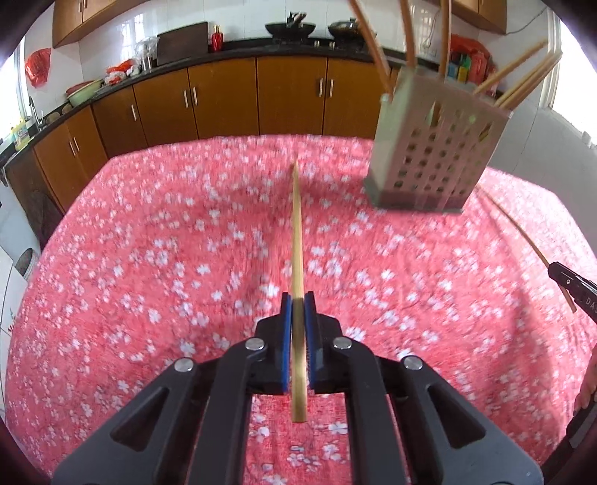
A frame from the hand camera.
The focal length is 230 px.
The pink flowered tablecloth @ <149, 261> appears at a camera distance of 174 mm.
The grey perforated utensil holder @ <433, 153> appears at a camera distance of 175 mm.
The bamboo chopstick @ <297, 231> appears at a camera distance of 164 mm.
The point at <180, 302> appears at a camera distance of 152 mm.
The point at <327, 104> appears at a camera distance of 1145 mm.
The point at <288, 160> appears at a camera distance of 283 mm.
